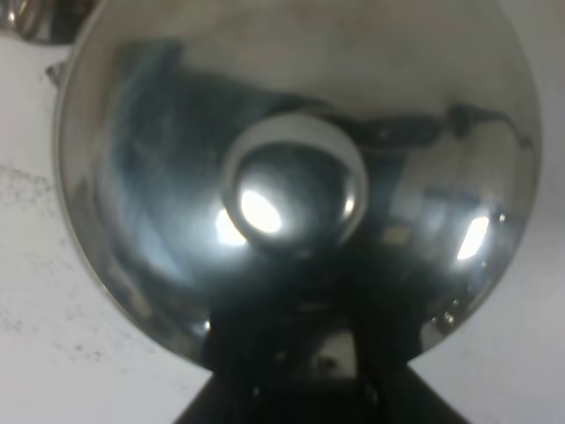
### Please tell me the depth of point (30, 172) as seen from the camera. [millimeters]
It's about 183mm away.

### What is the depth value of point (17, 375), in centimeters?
Estimated at 19.5cm.

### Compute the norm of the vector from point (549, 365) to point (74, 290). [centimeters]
roughly 16.0cm

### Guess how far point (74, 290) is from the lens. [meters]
Somewhere near 0.187m.

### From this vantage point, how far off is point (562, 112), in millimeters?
158mm, roughly.

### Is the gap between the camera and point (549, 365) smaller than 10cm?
Nope

